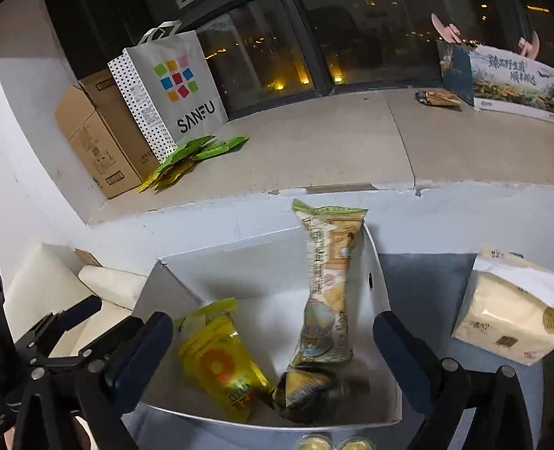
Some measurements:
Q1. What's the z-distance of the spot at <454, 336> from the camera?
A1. 20.3 cm

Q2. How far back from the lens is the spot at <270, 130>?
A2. 55.5 cm

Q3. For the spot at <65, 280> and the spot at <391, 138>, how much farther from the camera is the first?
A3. 46.3 cm

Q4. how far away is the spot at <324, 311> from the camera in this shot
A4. 21.9 cm

